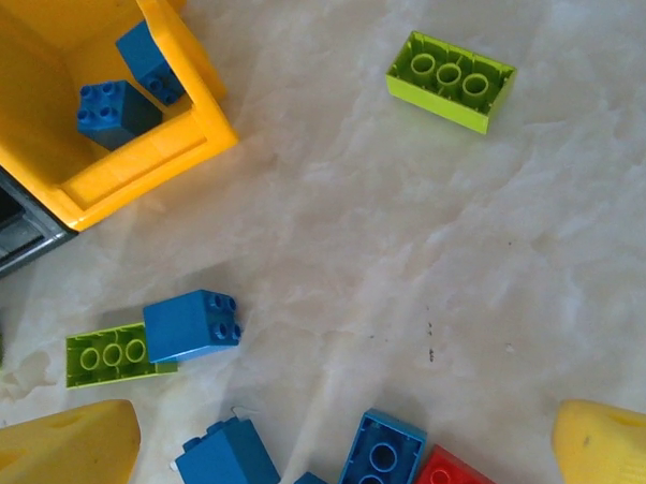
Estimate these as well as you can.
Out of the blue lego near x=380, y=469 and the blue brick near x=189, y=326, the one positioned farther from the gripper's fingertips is the blue brick.
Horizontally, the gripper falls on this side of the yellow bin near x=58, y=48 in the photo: right
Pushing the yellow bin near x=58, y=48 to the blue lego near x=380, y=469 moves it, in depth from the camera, closer
